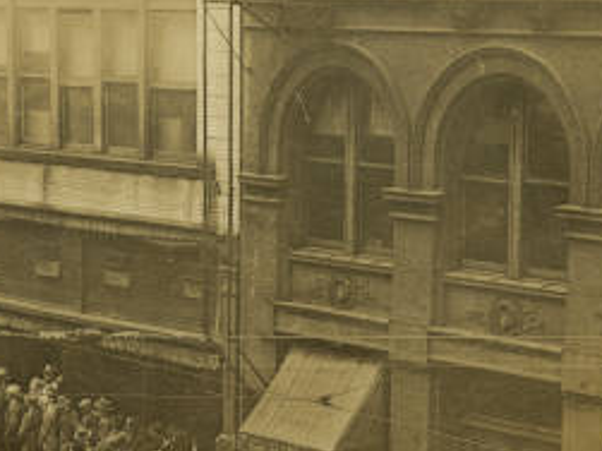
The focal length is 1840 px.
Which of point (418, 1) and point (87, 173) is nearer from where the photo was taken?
point (418, 1)

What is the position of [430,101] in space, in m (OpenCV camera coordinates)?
(1.73, -1.65, 24.69)

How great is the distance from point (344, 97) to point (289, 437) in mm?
4885

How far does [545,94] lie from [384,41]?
9.18ft

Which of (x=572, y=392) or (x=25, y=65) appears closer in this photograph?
(x=572, y=392)

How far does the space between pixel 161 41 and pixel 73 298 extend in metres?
4.76

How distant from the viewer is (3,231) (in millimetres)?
32620

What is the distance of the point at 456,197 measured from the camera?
24.8 m

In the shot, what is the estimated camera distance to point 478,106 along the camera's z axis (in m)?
24.5

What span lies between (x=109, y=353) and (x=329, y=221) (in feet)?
17.7

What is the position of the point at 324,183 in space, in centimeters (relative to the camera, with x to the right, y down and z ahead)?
(35, -61, 2684)

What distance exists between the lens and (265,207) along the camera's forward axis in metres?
27.4

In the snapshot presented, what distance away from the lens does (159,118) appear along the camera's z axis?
97.2ft

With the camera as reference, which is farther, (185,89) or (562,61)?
(185,89)

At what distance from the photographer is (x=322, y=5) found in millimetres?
25819

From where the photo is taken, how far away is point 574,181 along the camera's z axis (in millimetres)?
23098

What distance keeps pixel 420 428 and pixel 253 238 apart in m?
4.34

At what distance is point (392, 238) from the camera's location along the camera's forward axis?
2584 centimetres

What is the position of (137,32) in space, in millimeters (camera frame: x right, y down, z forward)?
(-2604, -3085, 29753)

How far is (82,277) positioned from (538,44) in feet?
34.7

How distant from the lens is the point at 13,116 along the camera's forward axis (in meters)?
32.0
